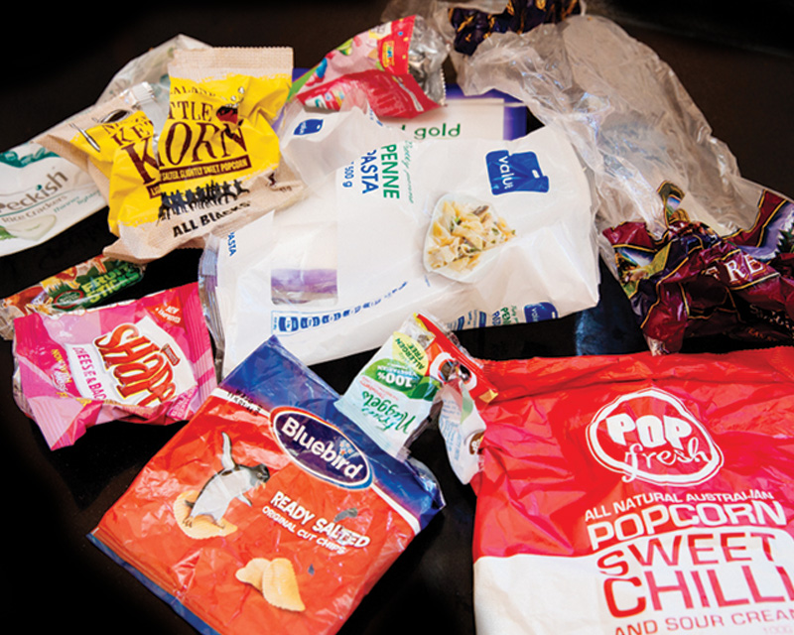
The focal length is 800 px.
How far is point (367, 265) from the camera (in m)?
0.485
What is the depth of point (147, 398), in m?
0.483
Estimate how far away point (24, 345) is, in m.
0.485
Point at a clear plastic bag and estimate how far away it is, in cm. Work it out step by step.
Position in the image: (616, 120)
Endpoints: (494, 34), (753, 218)
Size in pixels = sqrt((753 - 494)**2 + (218 - 34)**2) = 318 px
Physical size ~ 21.5 cm
Distance = focal length * physical size / size in pixels = 800 * 21.5 / 318 = 54.1 cm
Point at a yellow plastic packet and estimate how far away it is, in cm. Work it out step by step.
Position in the image: (190, 152)
Endpoints: (108, 211), (291, 78)
Size in pixels = sqrt((291 - 108)**2 + (211 - 78)**2) = 226 px
Physical size ~ 14.3 cm
Distance = focal length * physical size / size in pixels = 800 * 14.3 / 226 = 50.6 cm
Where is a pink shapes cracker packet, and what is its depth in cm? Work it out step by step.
Position in the image: (113, 364)
Endpoints: (14, 386), (210, 344)
Size in pixels = sqrt((210 - 14)**2 + (386 - 344)**2) = 200 px
Physical size ~ 12.4 cm
Distance = focal length * physical size / size in pixels = 800 * 12.4 / 200 = 49.6 cm
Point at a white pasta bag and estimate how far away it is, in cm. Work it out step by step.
Position in the image: (388, 247)
Endpoints: (206, 298), (591, 202)
Size in pixels = sqrt((591 - 206)**2 + (298 - 202)**2) = 397 px
Physical size ~ 24.3 cm
Distance = focal length * physical size / size in pixels = 800 * 24.3 / 397 = 49.0 cm
